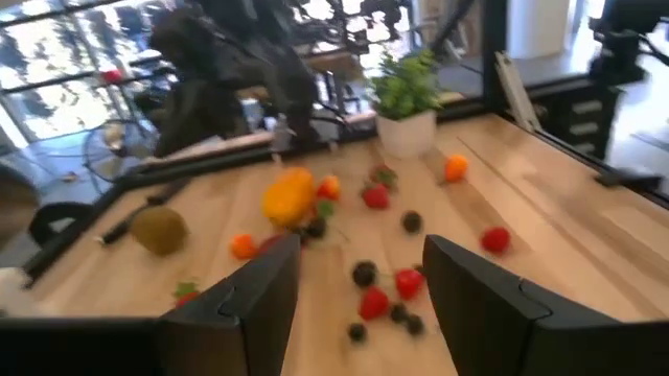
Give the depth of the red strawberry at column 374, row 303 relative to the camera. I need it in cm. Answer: 27.5 cm from the camera.
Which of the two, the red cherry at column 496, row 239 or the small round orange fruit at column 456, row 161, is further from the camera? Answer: The small round orange fruit is further.
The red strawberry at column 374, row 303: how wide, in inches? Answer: Best guess: 0.9 in.
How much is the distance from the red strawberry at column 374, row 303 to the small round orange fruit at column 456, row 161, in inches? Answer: Close to 9.7 in.
